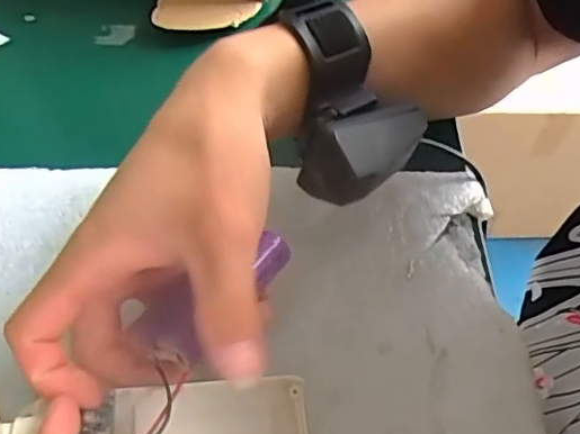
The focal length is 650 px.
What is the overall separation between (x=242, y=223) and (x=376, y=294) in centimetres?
9.8

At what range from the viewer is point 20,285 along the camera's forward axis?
1.001ft

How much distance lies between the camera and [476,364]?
0.279 m

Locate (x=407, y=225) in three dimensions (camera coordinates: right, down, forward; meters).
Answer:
(0.061, 0.005, 0.329)

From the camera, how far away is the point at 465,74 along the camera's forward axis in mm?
346

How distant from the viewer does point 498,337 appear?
0.287 m

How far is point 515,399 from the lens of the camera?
268 millimetres

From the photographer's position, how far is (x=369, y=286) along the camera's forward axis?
0.992ft

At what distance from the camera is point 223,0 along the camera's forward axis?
0.445 m

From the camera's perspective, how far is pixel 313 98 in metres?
0.286

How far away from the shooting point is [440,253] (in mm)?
318

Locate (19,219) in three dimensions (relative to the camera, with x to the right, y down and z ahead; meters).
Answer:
(-0.129, 0.002, 0.324)

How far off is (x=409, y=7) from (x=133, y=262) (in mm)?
190

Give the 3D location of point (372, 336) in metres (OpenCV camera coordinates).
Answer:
(0.037, 0.054, 0.285)

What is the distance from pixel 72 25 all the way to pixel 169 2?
0.205 feet
